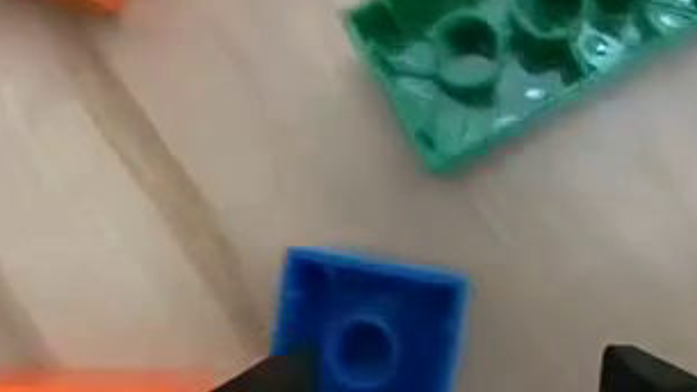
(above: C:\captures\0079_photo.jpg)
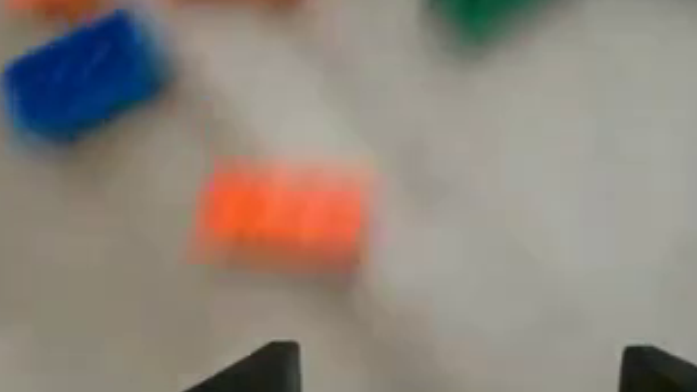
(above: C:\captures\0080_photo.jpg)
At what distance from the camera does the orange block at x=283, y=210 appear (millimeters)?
About 284 millimeters.

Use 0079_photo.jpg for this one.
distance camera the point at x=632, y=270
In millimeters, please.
The point at x=632, y=270 sits about 137 millimeters away.

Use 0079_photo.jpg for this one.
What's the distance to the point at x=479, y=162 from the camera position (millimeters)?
Close to 143 millimeters.

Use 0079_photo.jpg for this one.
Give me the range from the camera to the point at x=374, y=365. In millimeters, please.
I'd say 127 millimeters.

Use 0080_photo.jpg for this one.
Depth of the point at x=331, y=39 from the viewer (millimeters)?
The depth is 317 millimeters.

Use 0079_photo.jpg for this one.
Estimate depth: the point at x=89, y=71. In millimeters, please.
Depth: 160 millimeters.

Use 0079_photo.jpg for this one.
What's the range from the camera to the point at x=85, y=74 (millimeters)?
Looks like 160 millimeters.

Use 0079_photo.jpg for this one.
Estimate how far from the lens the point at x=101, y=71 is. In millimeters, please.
It's roughly 160 millimeters from the lens.

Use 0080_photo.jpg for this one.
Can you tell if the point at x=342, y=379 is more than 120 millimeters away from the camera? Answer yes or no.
yes

